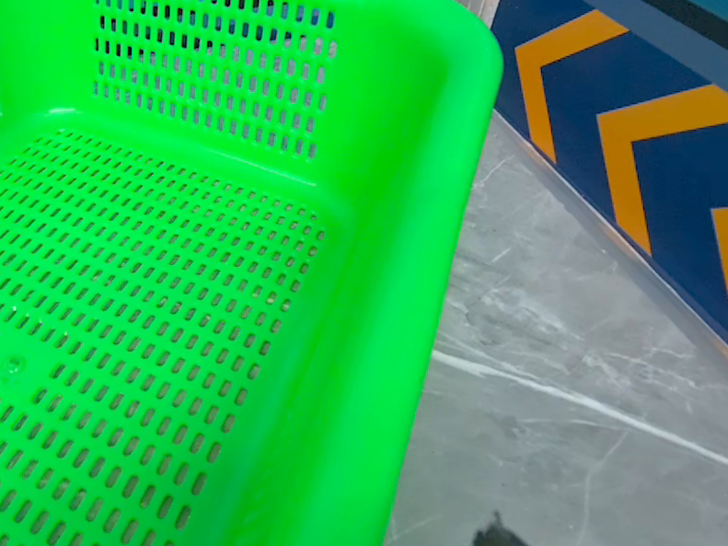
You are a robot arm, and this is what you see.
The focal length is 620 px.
measured depth of the green perforated basket at (444, 151)	19.6 cm
point (52, 47) camera distance	28.7 cm
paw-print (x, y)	No paw-print in view
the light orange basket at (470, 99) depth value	No light orange basket in this image
